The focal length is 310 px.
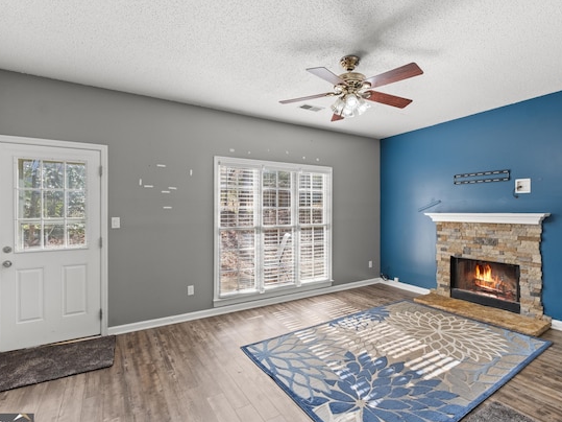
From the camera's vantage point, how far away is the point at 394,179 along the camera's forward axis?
5779 mm

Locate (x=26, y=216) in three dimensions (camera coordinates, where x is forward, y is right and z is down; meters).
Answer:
(3.40, -2.62, 0.06)

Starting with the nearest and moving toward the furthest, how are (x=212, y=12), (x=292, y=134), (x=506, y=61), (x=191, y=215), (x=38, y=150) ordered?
(x=212, y=12)
(x=506, y=61)
(x=38, y=150)
(x=191, y=215)
(x=292, y=134)

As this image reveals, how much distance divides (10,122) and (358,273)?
17.2 ft

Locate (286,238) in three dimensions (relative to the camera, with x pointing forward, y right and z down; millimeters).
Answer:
(4987, 96, 445)

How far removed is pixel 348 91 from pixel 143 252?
9.86 ft

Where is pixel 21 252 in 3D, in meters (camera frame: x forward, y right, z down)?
(3.36, -2.64, 0.42)

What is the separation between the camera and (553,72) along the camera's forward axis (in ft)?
9.92

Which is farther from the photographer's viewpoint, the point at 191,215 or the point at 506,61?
the point at 191,215

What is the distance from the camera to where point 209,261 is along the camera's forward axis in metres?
4.31

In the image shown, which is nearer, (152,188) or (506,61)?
(506,61)

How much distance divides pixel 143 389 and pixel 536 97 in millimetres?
5354

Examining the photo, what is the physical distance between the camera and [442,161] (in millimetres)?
4921

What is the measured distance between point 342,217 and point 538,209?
2.84 m

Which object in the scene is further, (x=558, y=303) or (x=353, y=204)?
(x=353, y=204)

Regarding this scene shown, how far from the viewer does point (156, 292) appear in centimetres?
398

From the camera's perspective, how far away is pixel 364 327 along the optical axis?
3.72 m

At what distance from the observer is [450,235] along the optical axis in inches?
185

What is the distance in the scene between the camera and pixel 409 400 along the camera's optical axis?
2.30 metres

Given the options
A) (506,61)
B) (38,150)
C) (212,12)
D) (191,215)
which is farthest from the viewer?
(191,215)

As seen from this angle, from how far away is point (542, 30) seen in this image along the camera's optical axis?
7.56ft

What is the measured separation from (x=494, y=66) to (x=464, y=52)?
52 centimetres

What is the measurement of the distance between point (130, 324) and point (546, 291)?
512 centimetres
